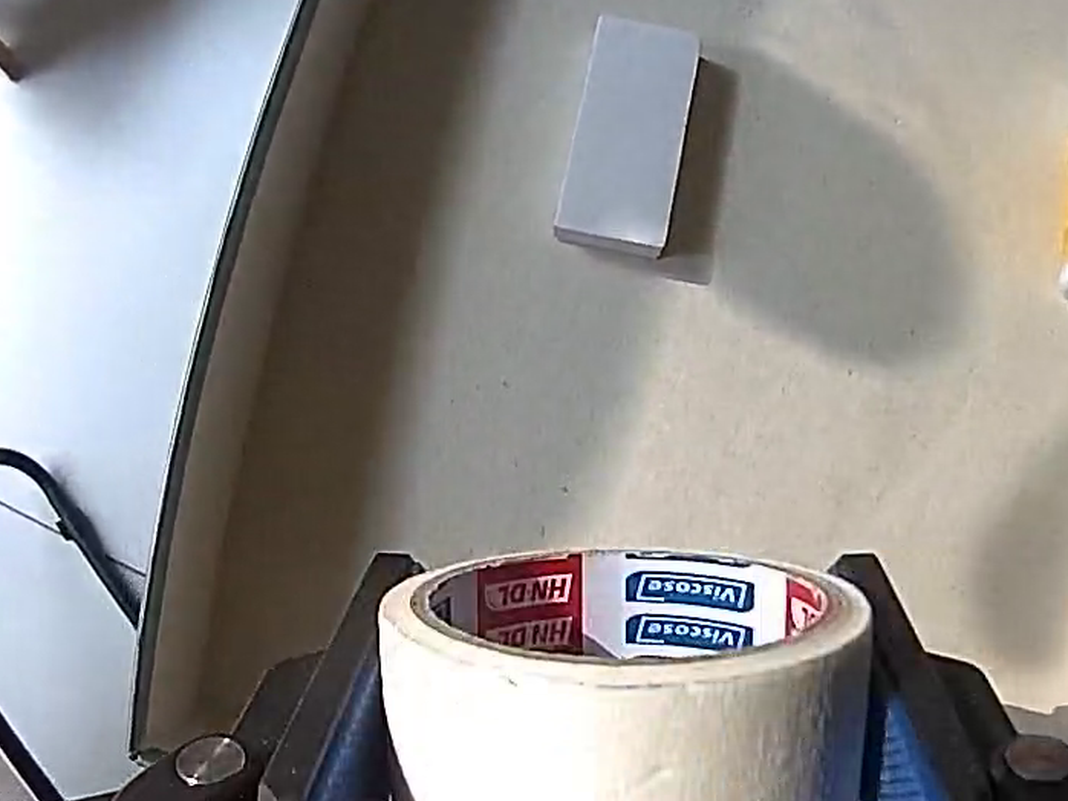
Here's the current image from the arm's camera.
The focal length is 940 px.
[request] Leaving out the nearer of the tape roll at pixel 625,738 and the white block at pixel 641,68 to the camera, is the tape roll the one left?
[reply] No.
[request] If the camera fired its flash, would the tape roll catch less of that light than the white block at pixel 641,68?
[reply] No.
